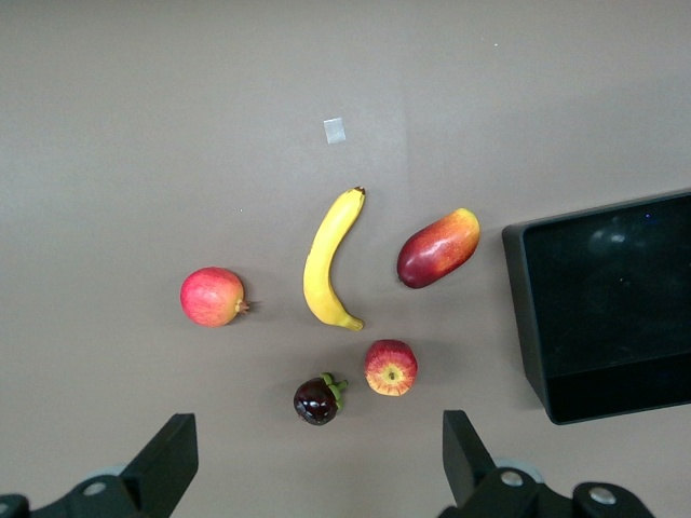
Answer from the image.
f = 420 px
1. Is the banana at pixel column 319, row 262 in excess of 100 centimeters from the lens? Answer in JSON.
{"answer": false}
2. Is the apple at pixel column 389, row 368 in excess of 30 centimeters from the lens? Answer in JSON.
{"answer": true}
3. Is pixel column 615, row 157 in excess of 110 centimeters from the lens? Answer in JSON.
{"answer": false}
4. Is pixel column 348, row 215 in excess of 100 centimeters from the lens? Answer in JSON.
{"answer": false}
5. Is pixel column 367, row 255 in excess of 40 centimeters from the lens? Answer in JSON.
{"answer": true}
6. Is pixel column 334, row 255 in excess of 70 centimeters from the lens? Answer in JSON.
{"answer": false}
